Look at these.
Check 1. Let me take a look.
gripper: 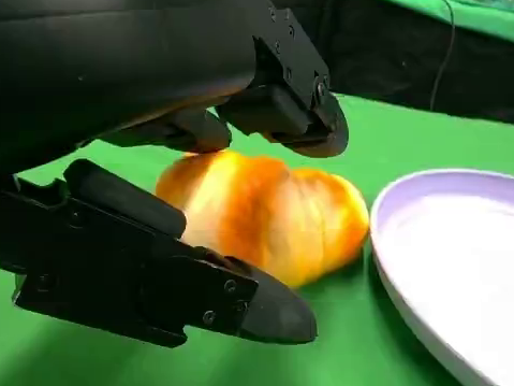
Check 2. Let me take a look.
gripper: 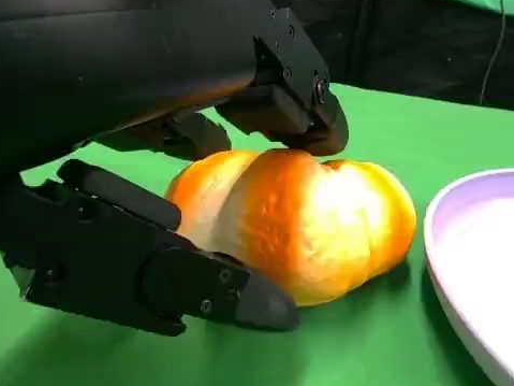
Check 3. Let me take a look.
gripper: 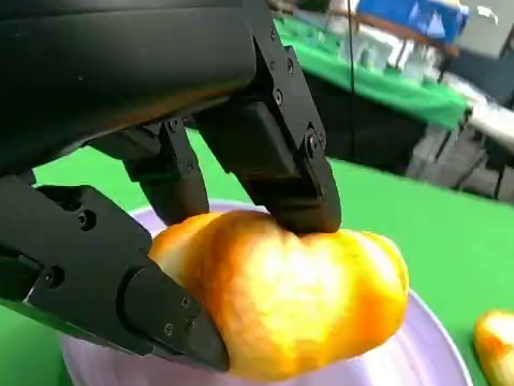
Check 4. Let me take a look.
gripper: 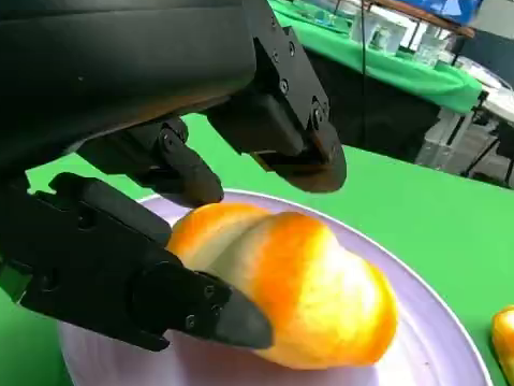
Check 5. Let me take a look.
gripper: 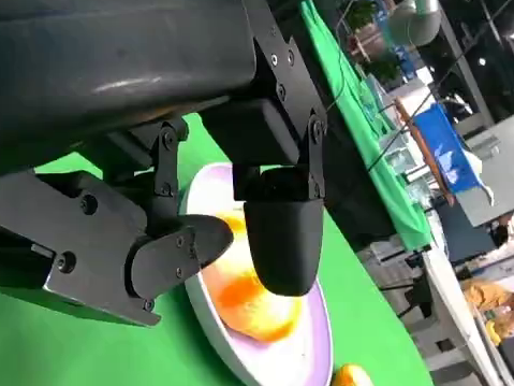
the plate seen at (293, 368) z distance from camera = 33cm
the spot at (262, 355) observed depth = 30cm
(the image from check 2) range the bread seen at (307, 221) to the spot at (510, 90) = 76cm
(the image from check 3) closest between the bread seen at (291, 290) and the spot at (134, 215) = The bread seen at (291, 290)
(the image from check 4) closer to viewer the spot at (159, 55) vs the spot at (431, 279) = The spot at (159, 55)
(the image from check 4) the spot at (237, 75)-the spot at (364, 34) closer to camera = The spot at (237, 75)
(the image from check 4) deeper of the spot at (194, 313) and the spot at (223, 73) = The spot at (194, 313)
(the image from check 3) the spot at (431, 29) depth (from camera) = 88cm
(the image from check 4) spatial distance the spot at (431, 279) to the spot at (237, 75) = 26cm
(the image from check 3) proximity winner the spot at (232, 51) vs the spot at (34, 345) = The spot at (232, 51)
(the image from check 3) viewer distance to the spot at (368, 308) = 14cm
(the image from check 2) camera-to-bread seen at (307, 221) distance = 13cm
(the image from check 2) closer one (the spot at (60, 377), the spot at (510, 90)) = The spot at (60, 377)
